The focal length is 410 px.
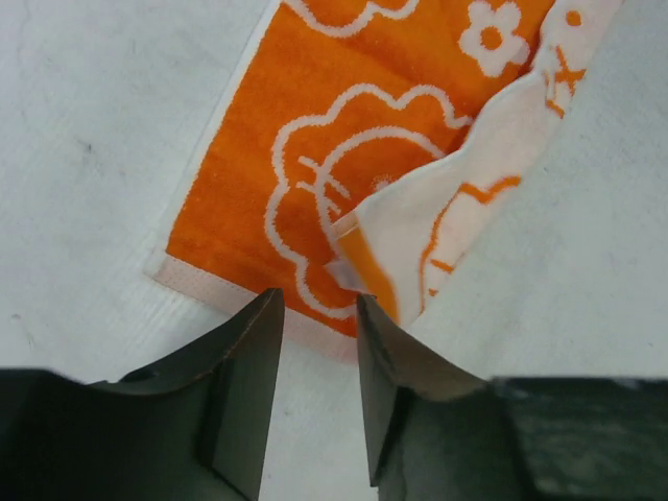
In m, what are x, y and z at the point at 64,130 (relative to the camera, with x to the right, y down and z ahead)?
(-0.141, -0.065, 0.213)

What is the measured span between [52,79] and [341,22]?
6.31 inches

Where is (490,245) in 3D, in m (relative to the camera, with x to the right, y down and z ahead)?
(0.102, -0.006, 0.264)

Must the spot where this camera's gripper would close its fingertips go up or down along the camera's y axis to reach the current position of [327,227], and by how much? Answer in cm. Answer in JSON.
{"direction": "up", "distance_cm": 3.4}

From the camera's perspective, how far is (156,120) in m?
0.222

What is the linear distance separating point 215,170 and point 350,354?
132 mm

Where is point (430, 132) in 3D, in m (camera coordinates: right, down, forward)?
(0.060, -0.075, 0.251)

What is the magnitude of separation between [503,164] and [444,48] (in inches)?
3.18

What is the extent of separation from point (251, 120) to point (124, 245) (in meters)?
0.098

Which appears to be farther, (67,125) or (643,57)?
(643,57)

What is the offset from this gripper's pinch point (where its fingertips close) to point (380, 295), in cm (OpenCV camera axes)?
(3.4, 0.7, 9.5)

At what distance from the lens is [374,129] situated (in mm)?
244

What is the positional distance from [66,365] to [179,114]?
0.148m

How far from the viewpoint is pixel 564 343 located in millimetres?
276

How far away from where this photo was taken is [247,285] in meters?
0.233

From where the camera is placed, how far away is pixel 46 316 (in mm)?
213

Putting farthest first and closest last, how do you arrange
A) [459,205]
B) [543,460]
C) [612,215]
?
[612,215]
[459,205]
[543,460]

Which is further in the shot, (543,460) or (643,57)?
(643,57)

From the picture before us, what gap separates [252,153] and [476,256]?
0.152m

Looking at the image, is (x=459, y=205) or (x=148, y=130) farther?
(x=459, y=205)

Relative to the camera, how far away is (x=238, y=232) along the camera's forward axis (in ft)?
0.758

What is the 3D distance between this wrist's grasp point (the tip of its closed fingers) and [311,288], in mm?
90

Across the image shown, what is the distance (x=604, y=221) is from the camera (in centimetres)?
28.1

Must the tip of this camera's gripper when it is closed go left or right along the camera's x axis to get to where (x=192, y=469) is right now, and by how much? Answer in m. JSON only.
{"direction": "left", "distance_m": 0.017}

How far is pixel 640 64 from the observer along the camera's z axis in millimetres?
285

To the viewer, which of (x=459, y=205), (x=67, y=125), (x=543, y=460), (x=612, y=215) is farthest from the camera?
(x=612, y=215)

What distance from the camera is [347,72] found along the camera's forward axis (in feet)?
0.788
